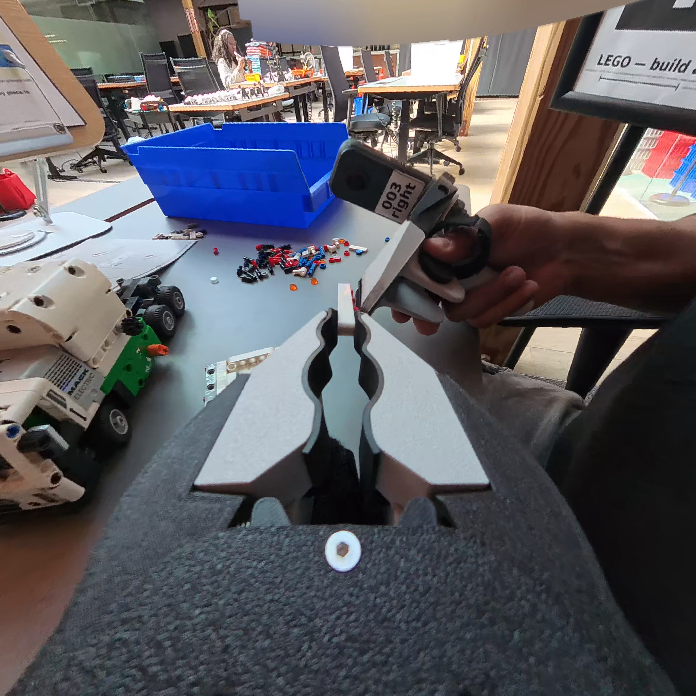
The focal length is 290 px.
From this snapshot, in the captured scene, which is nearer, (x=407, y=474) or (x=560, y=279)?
(x=407, y=474)

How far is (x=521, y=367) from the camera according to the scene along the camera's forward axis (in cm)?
118.7

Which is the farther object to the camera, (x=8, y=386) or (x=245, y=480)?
(x=8, y=386)

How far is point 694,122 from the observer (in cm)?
36.8

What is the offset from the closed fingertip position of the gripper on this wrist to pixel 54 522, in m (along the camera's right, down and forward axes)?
(-0.167, 0.114, 0.013)

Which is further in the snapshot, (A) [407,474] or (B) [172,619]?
(A) [407,474]

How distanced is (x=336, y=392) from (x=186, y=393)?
0.117 m

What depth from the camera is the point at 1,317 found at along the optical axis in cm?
14.7

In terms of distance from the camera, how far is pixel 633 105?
407 mm

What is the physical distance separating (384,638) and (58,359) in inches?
8.11

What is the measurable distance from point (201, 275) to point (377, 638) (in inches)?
15.19

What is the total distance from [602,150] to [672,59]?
0.232m

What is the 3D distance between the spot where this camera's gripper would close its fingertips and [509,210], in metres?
0.150

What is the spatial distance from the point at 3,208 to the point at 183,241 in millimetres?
3888

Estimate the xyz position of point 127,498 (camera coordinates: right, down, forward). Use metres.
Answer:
(-0.046, 0.031, 0.061)

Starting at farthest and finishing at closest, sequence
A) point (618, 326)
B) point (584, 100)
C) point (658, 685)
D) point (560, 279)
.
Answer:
point (584, 100) > point (618, 326) > point (560, 279) > point (658, 685)

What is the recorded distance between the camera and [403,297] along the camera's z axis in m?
0.198

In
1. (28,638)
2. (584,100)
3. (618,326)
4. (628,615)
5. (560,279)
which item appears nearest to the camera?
(28,638)

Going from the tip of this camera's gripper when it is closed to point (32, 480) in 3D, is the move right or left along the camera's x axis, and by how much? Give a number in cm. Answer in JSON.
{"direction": "left", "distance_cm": 14.9}

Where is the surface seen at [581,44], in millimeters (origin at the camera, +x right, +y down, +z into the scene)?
(342, -444, 426)

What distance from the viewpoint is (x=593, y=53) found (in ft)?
1.384

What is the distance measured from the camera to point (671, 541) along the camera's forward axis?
15.3cm

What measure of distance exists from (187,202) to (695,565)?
0.633 meters

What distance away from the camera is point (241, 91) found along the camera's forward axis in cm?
285.5

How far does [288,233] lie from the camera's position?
431 mm

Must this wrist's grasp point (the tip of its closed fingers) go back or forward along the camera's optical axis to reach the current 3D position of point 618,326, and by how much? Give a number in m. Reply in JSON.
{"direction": "forward", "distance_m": 0.172}

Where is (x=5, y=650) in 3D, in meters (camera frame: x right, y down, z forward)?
(-0.152, 0.134, 0.129)
